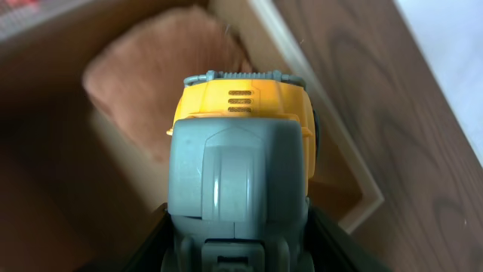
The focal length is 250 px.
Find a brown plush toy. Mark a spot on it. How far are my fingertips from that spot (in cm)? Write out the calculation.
Where the fingertips would meet: at (238, 225), depth ≈ 9.5 cm
Brown plush toy: at (179, 45), depth ≈ 14.2 cm
Ahead = object depth − fingertip depth = 14.2 − 9.5 = 4.7 cm
Right of the fingertips ≈ -3.4 cm
Down from the fingertips ≈ -8.7 cm
Straight-line distance = √(ahead² + right² + down²) = √(4.7² + (-3.4)² + (-8.7)²) = 10.5 cm
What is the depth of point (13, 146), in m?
0.186
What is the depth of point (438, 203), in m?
0.308
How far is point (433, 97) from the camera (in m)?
0.315
